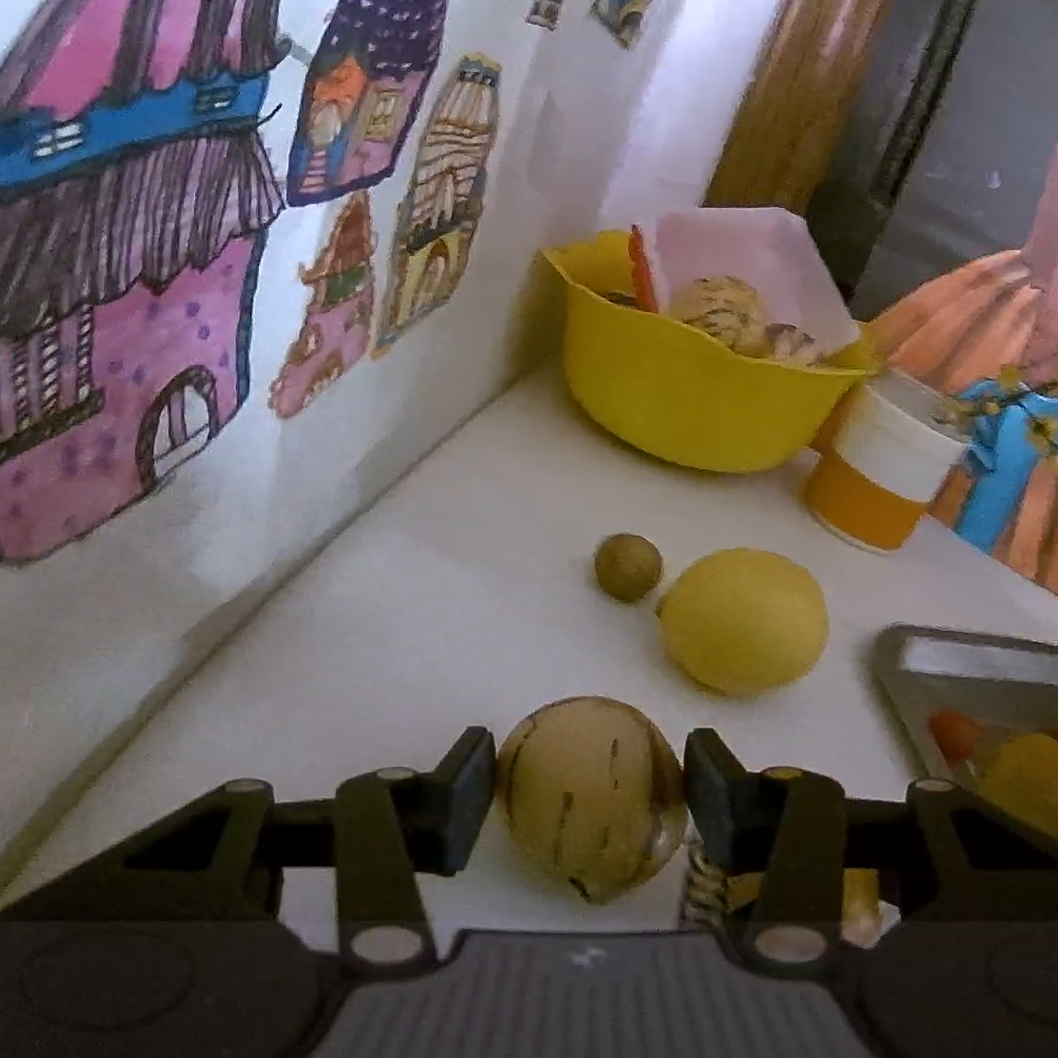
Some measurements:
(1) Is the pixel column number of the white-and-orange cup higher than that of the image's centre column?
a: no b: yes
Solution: b
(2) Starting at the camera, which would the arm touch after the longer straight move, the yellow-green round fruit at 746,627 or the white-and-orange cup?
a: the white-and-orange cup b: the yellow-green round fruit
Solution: a
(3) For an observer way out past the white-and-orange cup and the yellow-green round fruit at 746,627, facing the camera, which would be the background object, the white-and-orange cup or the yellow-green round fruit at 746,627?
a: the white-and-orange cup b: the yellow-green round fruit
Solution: b
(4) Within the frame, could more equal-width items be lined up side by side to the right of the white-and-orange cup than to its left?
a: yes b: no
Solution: b
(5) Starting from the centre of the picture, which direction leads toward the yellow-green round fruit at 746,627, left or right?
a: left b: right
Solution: b
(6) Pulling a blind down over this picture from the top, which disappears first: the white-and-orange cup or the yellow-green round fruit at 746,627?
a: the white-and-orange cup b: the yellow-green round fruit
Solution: a
